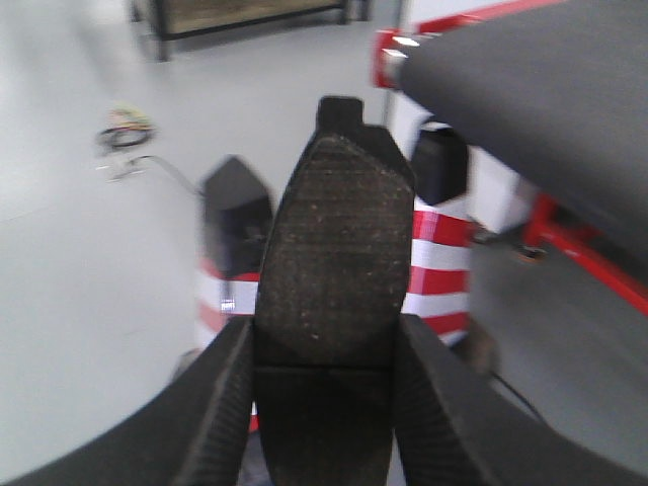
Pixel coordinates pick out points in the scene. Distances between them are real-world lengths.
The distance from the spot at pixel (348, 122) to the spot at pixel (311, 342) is 2.0 inches.
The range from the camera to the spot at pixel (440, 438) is 3.2 inches.
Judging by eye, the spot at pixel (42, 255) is 60.5 inches from the camera.
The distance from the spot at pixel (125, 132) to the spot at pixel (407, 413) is 84.2 inches.
